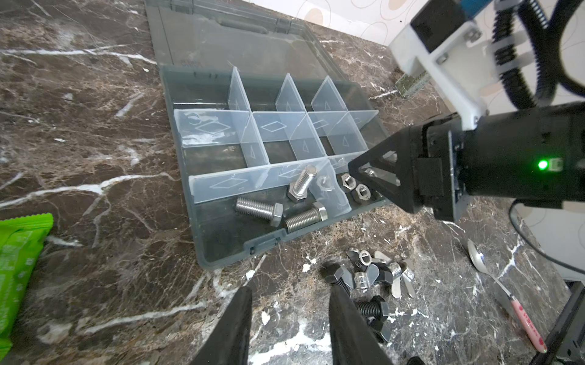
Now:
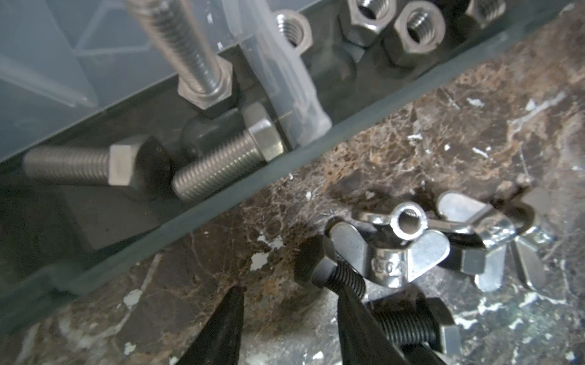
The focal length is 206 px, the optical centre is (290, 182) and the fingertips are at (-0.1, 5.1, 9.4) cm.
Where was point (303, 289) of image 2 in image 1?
[324, 286]
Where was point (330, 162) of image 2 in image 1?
[334, 231]
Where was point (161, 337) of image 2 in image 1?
[260, 298]
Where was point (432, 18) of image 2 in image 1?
[366, 190]
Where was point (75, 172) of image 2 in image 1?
[257, 210]
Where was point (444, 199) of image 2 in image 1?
[376, 253]
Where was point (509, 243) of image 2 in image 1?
[401, 277]
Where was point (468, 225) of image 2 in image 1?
[385, 264]
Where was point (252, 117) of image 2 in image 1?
[319, 205]
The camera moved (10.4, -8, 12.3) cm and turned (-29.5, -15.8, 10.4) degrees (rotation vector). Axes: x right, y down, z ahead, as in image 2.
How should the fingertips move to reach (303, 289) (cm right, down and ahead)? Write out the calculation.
In image 1: (324, 286)
Lens distortion: small
Without the rotation = (324, 286) rotated by (29.5, 15.8, -10.4) degrees = (389, 163)
Disparity in y = 163 - 289 = -126 px
Pixels from centre = 163 - 182 = -19 px
Depth = (focal length * move down - pixels from centre * move ahead) / disparity = (206 * (-8) - (-19) * 12.3) / (-126) = (-1648 - (-233.7)) / (-126) = -1414.3 / (-126) = 11.2 cm
Right of the camera ≈ 0.7 cm
Down from the camera ≈ 5.5 cm
Offset = (right, down, depth) - fingertips = (0.7, 5.5, 11.2) - (-0.1, 5.1, 9.4) = (0.8, 0.4, 1.8) cm
Would the fingertips close on that exact spot? maybe
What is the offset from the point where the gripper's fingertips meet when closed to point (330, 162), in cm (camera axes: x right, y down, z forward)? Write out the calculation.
In image 1: (334, 231)
Lens distortion: small
Without the rotation = (334, 231) rotated by (29.5, 15.8, -10.4) degrees = (401, 106)
Disparity in x = 401 - 330 = 71 px
Pixels from centre = 401 - 290 = 111 px
Depth = (focal length * move right - pixels from centre * move ahead) / disparity = (206 * 10.4 - 111 * 12.3) / 71 = (2142.4 - 1365.3) / 71 = 777.1 / 71 = 10.9 cm
Right of the camera = (x - centre x) * depth / focal length = (330 - 290) * 10.9 / 206 = 2.1 cm
Down from the camera = (y - centre y) * depth / focal length = (162 - 182) * 10.9 / 206 = -1.1 cm
Offset = (right, down, depth) - fingertips = (2.1, -1.1, 10.9) - (-0.1, 5.1, 9.4) = (2.2, -6.2, 1.5) cm
Would the fingertips close on that exact spot? no
